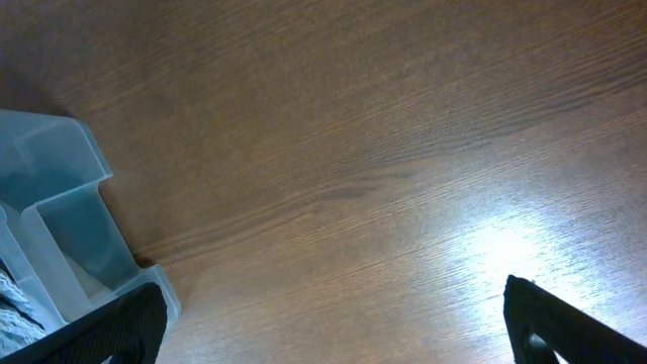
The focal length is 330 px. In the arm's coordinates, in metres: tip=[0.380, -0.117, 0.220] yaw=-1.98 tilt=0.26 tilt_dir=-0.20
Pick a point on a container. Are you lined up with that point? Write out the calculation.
Container: pixel (53, 202)
Where the gripper would land: (334, 176)
Gap right in the image ≈ -0.236 m
Gap up in the image ≈ -0.016 m
Image right, in the arm's axes = (cos(yaw), sin(yaw)) = (cos(-1.98), sin(-1.98)) = (-0.398, -0.917)
Image up, in the arm's axes = (-sin(yaw), cos(yaw)) = (0.917, -0.398)
Move = gap right × image right + gap up × image up = -0.236 × (-0.398, -0.917) + (-0.016) × (0.917, -0.398) = (0.079, 0.223) m
Target = tip + move = (0.380, -0.117) + (0.079, 0.223) = (0.459, 0.106) m
Length of the move = √(0.079² + 0.223²) = 0.237 m
Lined up (within 0.02 m)? 0.237 ≥ 0.02, so no
